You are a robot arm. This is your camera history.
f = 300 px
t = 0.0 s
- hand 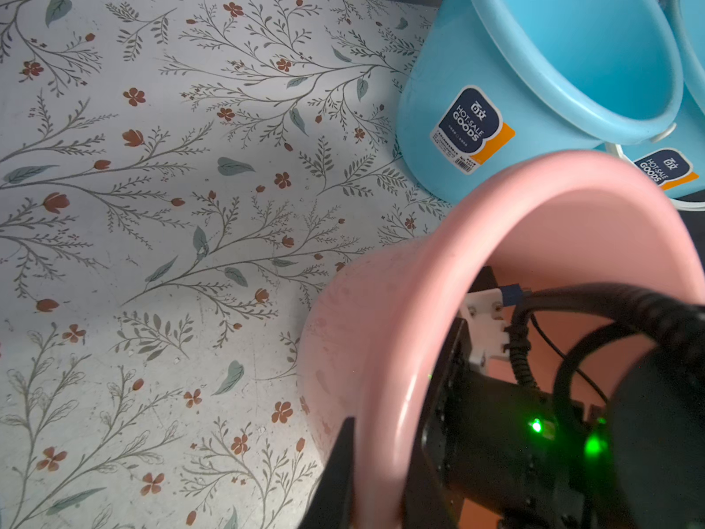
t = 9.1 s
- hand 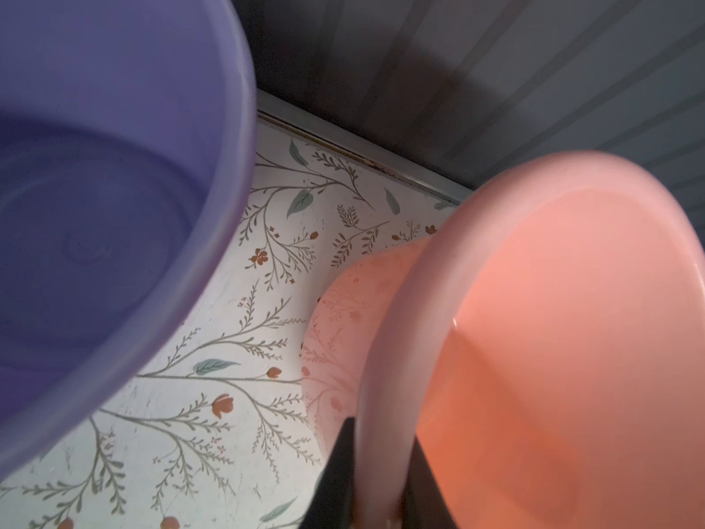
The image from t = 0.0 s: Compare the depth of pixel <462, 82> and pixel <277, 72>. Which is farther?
Pixel <277, 72>
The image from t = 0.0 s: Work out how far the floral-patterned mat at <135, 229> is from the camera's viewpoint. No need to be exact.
26 centimetres
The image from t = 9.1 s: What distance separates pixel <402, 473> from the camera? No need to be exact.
6 centimetres
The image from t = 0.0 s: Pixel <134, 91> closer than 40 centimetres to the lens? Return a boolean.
True
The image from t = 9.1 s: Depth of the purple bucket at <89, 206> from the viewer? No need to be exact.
23 centimetres
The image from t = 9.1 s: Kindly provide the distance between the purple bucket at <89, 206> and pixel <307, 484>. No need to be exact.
26 centimetres
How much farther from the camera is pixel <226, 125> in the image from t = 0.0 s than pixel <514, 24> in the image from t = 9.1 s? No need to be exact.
10 centimetres
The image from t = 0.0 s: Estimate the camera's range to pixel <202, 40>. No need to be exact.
31 centimetres
